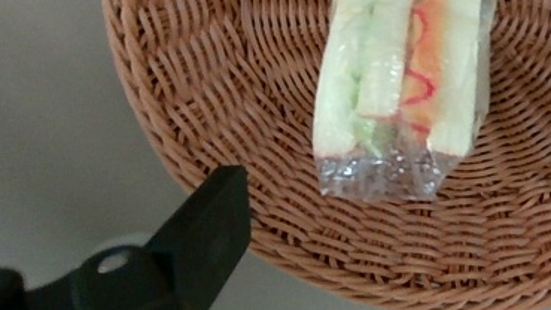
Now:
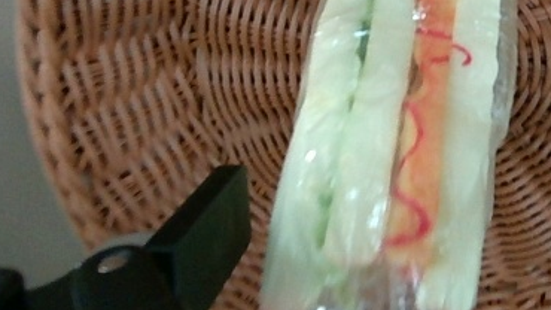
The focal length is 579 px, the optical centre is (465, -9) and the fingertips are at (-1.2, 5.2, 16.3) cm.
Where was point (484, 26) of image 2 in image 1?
out of view
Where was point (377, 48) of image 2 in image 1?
out of view
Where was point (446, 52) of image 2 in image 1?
out of view
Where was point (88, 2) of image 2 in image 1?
out of view
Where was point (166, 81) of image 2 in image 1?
[217, 27]
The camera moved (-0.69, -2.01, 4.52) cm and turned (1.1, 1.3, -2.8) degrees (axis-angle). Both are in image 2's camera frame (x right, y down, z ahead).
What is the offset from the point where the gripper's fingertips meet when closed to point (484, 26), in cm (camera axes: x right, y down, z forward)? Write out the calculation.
In image 1: out of view, so can't triangulate
Depth ≈ 15.8 cm
Right of the camera = (x - centre x) · depth / focal length = (484 - 465) · 15.8 / 579 = 0.5 cm
Down from the camera = (y - centre y) · depth / focal length = (26 - (-9)) · 15.8 / 579 = 1.0 cm
From the fingertips = (right, down, depth) - fingertips = (0.5, 1.0, 15.8) - (-1.2, 5.2, 16.3) = (1.7, -4.2, -0.5) cm
Between the fingers? no
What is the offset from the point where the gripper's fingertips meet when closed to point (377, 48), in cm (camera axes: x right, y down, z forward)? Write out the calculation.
In image 1: out of view, so can't triangulate
Depth ≈ 15.1 cm
Right of the camera = (x - centre x) · depth / focal length = (377 - 465) · 15.1 / 579 = -2.3 cm
Down from the camera = (y - centre y) · depth / focal length = (48 - (-9)) · 15.1 / 579 = 1.5 cm
From the fingertips = (right, down, depth) - fingertips = (-2.3, 1.5, 15.1) - (-1.2, 5.2, 16.3) = (-1.1, -3.7, -1.2) cm
Between the fingers? no
